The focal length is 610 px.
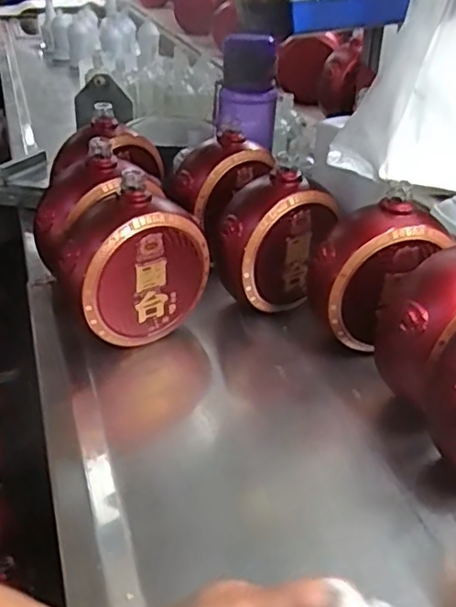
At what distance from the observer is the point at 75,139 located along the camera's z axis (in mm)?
710

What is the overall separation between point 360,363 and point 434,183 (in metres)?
0.177

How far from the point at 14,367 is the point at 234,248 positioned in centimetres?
70.3

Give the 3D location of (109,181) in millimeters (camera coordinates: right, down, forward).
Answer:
(-112, -115, 583)

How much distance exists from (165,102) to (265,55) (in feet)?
1.223

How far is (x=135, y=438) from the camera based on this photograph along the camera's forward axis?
0.630 metres

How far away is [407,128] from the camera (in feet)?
1.703

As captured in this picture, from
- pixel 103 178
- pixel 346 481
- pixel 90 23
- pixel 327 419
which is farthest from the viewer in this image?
pixel 90 23

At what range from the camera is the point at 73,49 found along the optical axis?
161.2cm

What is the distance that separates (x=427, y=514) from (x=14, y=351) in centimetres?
93.0

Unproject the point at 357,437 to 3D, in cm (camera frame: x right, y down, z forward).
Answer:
(10.6, 10.9, 49.4)

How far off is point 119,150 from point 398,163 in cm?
32.7

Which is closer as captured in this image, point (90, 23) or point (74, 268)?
point (74, 268)

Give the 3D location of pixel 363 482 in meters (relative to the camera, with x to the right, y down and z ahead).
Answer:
(0.102, 0.133, 0.453)

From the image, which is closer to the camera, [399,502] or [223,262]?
[399,502]

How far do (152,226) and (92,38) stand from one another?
4.388 ft

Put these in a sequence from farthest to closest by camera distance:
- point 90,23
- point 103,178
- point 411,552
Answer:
point 90,23
point 103,178
point 411,552

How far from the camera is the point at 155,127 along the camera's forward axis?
36.62 inches

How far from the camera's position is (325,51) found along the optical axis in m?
1.048

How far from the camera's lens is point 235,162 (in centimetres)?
67.0

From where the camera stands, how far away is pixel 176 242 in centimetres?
54.3

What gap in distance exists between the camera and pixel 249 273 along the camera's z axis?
0.589m

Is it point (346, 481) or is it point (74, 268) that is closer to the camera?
point (346, 481)
